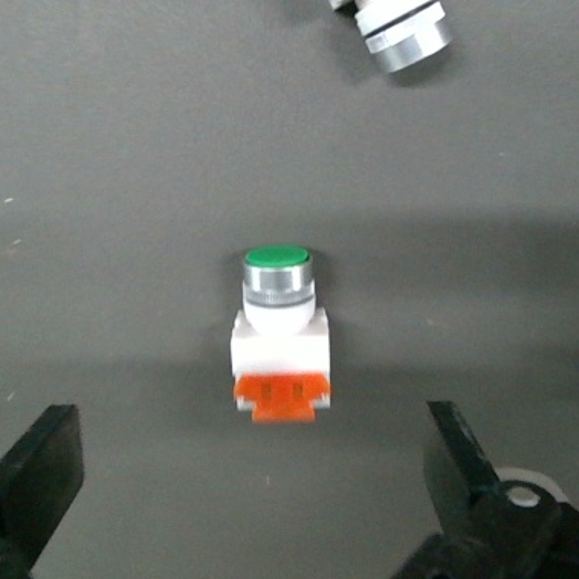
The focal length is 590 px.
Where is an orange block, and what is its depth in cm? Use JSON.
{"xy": [281, 396], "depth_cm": 22.1}
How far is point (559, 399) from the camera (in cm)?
25.2
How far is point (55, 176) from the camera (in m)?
0.230
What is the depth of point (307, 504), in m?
0.264
